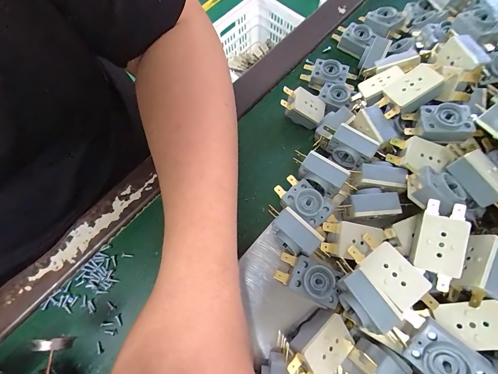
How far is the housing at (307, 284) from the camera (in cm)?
20.0
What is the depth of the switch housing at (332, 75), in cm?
29.0
